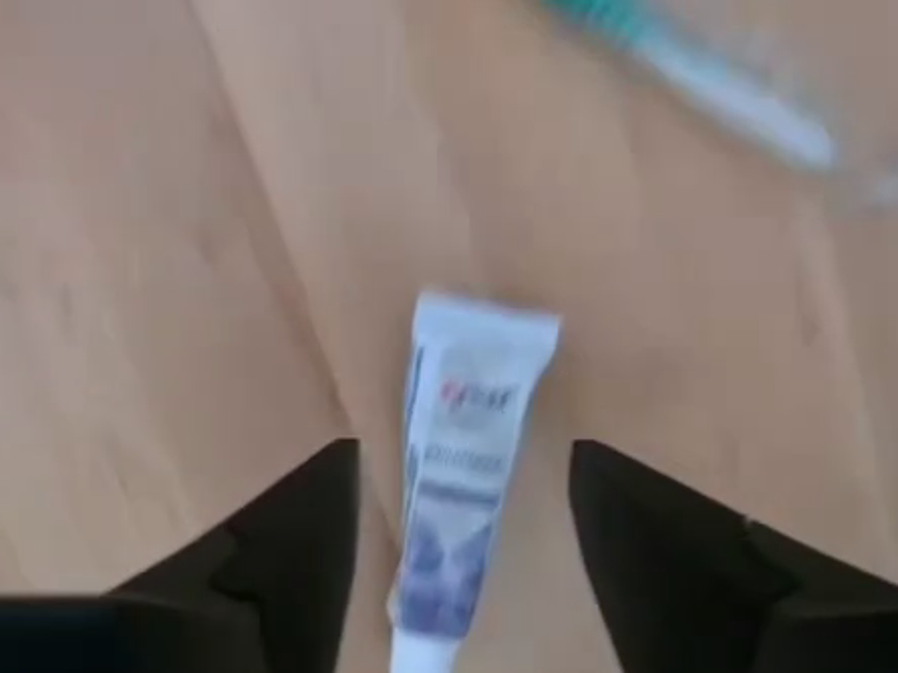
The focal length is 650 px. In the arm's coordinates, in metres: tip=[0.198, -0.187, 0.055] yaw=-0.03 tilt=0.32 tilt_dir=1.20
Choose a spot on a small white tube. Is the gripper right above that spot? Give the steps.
Small white tube: at (462, 466)
Going straight down, the gripper lands at: (430, 431)
Error right in the picture ≈ 0.008 m
Error up in the picture ≈ -0.009 m
Picture right, in the arm's axes = (cos(yaw), sin(yaw)) = (cos(-0.03), sin(-0.03)) = (1.000, -0.030)
Picture up, in the arm's axes = (-sin(yaw), cos(yaw)) = (0.030, 1.000)
Move = error right × picture right + error up × picture up = 0.008 × (1.000, -0.030) + (-0.009) × (0.030, 1.000) = (0.008, -0.009) m
Goal = tip + move = (0.198, -0.187) + (0.008, -0.009) = (0.206, -0.196) m
Distance to move = √(0.008² + (-0.009)²) = 0.012 m
Lined up (within 0.02 m)? 0.012 < 0.02, so yes
